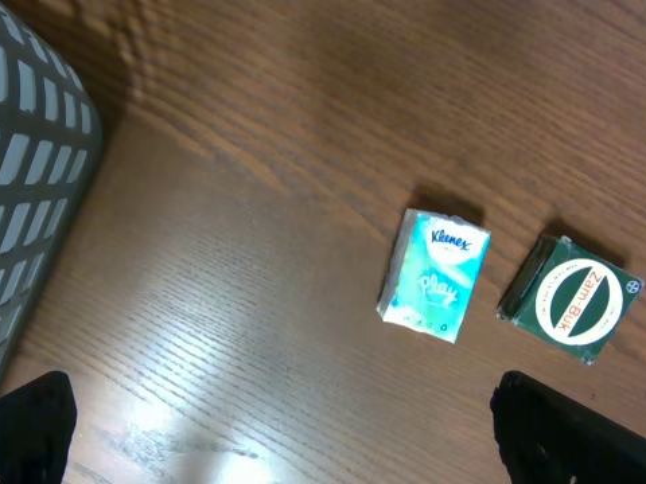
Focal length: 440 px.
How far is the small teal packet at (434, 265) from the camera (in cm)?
27.7
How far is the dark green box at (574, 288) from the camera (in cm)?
27.7
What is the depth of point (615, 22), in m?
0.285
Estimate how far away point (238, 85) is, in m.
0.300
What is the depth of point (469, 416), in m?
0.314
